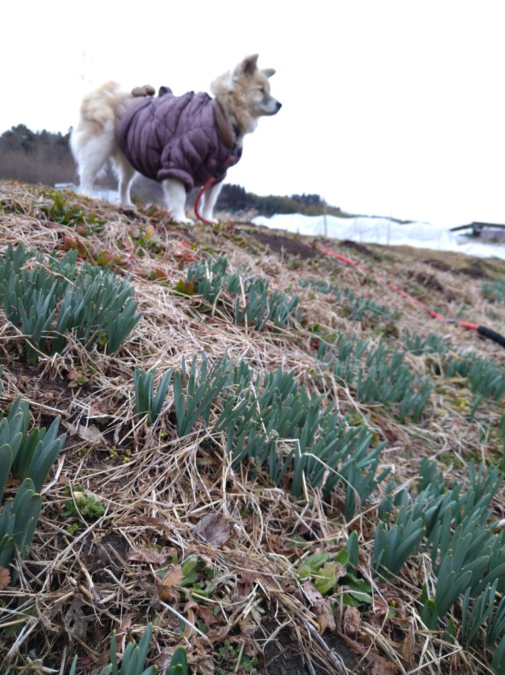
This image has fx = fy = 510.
Input: Say the depth of the fluffy cream dog at (171, 133). Measure in m.
Output: Around 1.51 m.
